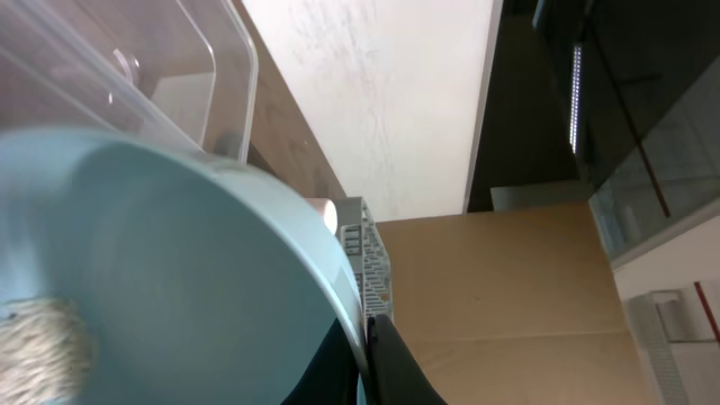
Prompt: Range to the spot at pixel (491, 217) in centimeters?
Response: 126.9 cm

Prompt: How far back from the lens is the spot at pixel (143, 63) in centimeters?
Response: 29.2 cm

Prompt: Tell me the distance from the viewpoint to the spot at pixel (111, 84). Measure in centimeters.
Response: 15.5 cm

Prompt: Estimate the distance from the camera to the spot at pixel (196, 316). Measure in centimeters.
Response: 13.1 cm

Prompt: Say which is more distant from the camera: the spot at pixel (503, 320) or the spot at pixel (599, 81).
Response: the spot at pixel (599, 81)

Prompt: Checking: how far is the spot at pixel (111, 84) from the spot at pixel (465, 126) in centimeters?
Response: 74.7 cm

